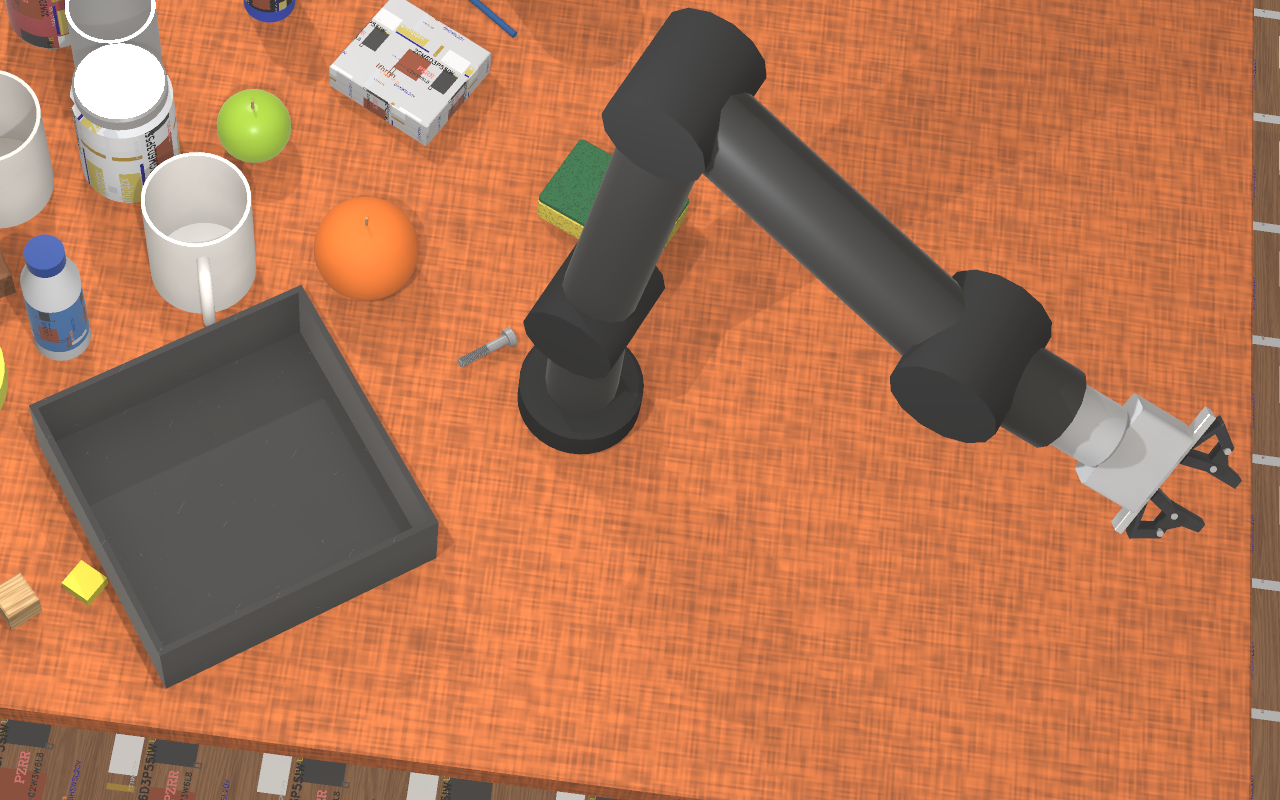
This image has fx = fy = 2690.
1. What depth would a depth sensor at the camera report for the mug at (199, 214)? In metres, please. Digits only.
2.17
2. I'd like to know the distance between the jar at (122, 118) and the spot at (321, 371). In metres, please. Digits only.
0.25
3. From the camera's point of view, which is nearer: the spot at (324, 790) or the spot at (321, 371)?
spot at (321, 371)
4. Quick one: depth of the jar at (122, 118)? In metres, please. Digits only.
2.07
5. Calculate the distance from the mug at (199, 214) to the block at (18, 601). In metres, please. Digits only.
0.36
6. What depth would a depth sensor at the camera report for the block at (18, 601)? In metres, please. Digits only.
2.00
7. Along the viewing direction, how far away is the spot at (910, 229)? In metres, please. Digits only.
2.24
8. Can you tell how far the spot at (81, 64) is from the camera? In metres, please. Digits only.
2.09
